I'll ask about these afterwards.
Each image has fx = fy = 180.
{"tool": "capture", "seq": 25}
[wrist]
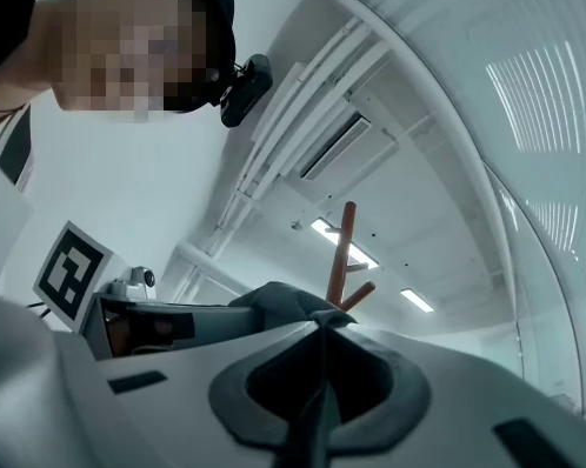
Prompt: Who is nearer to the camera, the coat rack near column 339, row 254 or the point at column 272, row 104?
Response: coat rack near column 339, row 254

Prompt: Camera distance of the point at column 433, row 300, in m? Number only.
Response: 3.06

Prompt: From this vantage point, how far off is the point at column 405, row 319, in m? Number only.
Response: 3.53

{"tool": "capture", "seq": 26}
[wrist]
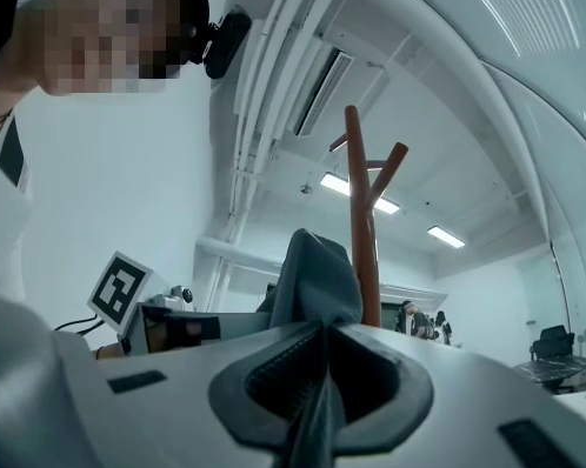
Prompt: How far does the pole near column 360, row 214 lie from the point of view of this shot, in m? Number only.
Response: 0.22

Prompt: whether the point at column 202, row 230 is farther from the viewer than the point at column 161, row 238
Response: Yes

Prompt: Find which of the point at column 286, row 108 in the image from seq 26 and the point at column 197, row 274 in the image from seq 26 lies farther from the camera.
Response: point at column 197, row 274 in the image from seq 26

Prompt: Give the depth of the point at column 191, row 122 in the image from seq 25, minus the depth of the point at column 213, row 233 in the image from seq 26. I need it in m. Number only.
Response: -1.80

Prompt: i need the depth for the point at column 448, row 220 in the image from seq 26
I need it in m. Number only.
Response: 2.64

